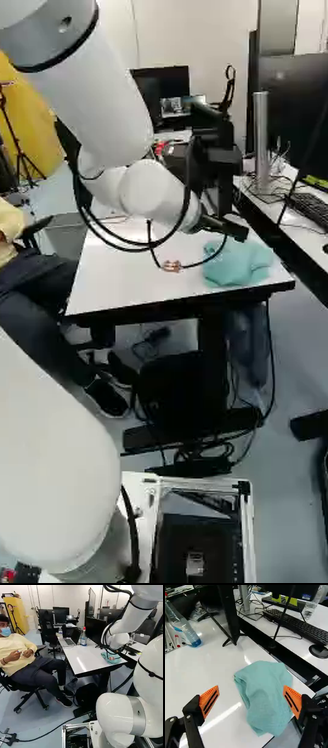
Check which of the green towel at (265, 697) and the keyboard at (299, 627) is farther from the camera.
keyboard
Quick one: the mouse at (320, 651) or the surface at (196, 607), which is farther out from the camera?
surface at (196, 607)
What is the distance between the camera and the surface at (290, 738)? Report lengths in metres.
0.741
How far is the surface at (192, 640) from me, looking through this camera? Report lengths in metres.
0.428
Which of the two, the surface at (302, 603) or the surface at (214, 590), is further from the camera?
surface at (302, 603)
